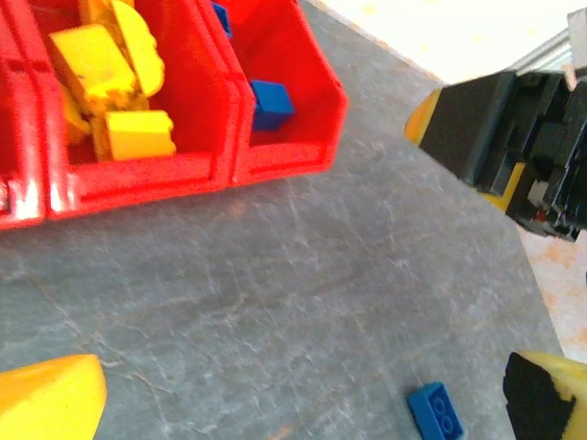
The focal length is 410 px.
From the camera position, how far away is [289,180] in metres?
0.39

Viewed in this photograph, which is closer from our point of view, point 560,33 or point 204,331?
point 204,331

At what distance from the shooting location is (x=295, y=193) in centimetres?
38.6

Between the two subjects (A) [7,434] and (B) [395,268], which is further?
(B) [395,268]

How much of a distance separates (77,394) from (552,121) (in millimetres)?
223

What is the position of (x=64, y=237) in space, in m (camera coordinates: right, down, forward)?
(-0.137, 0.010, 0.244)

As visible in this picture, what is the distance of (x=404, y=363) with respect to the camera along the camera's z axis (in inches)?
15.06

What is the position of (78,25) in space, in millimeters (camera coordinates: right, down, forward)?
(-160, -144, 304)

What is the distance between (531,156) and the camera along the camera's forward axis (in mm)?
198

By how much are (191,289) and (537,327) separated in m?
0.54

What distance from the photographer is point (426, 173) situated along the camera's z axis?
0.57 m

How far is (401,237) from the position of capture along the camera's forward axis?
466 millimetres

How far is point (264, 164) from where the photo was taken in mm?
321

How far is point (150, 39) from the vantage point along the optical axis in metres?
0.27

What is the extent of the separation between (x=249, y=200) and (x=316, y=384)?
0.16 metres

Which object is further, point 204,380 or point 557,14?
point 557,14

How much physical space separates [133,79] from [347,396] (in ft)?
0.92

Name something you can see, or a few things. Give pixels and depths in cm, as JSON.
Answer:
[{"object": "bins", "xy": [280, 157], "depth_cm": 33.2}, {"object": "loose blue brick", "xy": [436, 416], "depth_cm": 35.5}]
